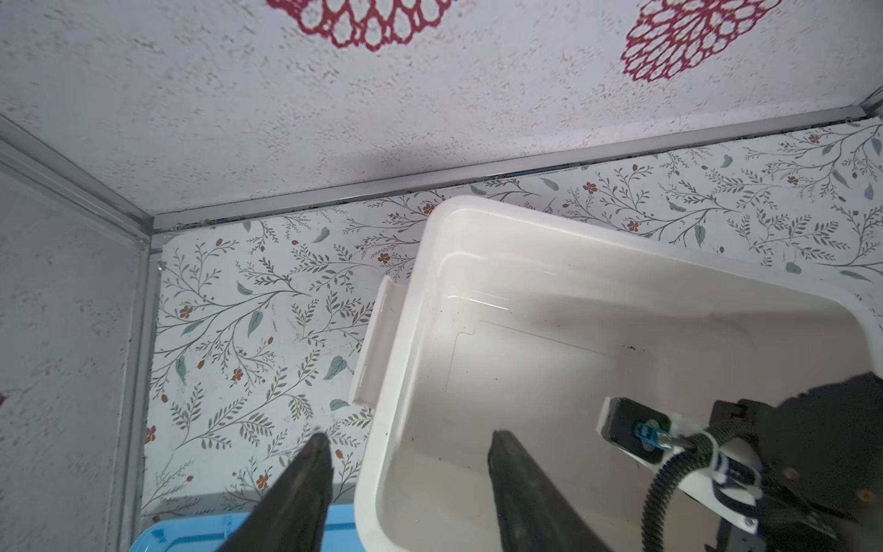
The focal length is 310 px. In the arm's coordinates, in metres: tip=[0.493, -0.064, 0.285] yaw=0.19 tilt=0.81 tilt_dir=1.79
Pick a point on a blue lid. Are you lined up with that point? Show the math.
Blue lid: at (191, 533)
Going straight down, the gripper lands at: (419, 408)
Gap right in the picture ≈ -0.234 m
Gap up in the picture ≈ -0.112 m
Picture right, in the arm's axes = (cos(yaw), sin(yaw)) = (cos(0.19), sin(0.19)) = (0.982, 0.189)
Picture up, in the arm's axes = (-sin(yaw), cos(yaw)) = (-0.189, 0.982)
Move = gap right × picture right + gap up × picture up = -0.234 × (0.982, 0.189) + (-0.112) × (-0.189, 0.982) = (-0.209, -0.154) m
Target = tip + move = (0.493, -0.064) + (-0.209, -0.154) = (0.284, -0.218) m
Length of the move = √((-0.209)² + (-0.154)²) = 0.260 m
Lined up (within 0.02 m)? 0.260 ≥ 0.02, so no
